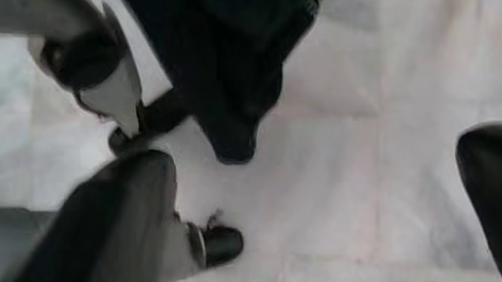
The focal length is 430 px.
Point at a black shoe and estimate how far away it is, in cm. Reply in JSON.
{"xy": [217, 245], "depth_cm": 69.5}
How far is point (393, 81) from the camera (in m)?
0.84
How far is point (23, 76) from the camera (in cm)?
83.9
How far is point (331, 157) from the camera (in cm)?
80.4
